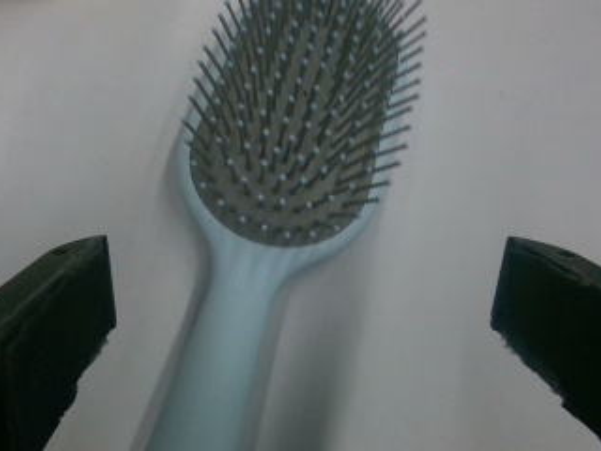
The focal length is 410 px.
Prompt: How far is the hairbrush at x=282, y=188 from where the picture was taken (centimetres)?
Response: ~13.0 centimetres

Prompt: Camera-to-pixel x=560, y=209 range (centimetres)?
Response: ~17.2 centimetres

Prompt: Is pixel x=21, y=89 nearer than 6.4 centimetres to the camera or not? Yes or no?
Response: No

